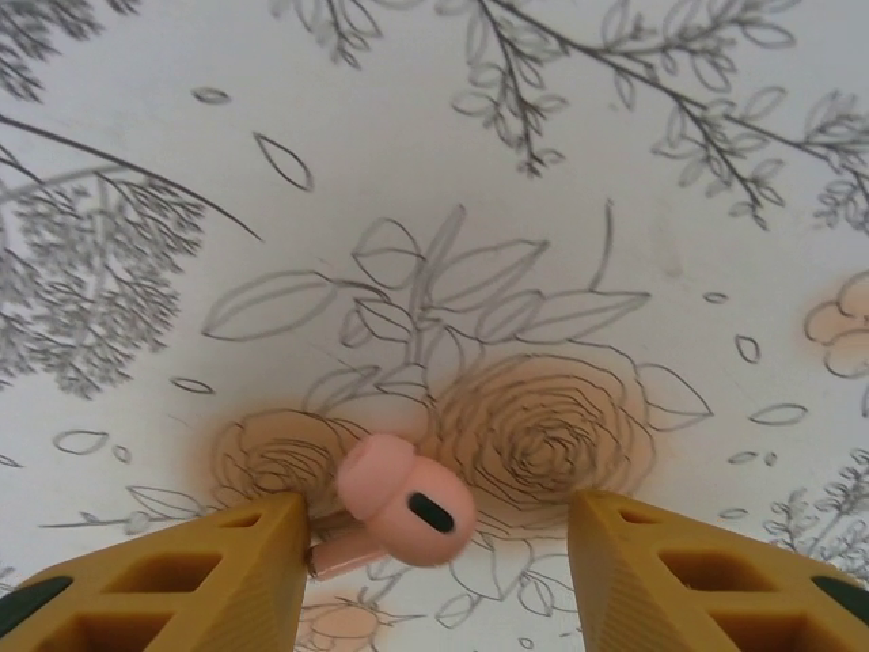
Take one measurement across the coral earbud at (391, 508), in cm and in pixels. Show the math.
Actual size: about 1.9 cm
Edge pixels: (384, 433), (396, 557)
Size in the image = sqrt((396 - 384)^2 + (557 - 433)^2) = 125 px
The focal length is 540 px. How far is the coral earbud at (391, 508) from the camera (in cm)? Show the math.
Depth = focal length * actual size / size in the image = 540 * 1.9 / 125 = 8.2 cm
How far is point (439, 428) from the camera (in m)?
0.086
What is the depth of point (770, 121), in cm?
6.7
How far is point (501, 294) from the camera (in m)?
0.076
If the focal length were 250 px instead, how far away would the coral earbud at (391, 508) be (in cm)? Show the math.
Depth = focal length * actual size / size in the image = 250 * 1.9 / 125 = 3.8 cm
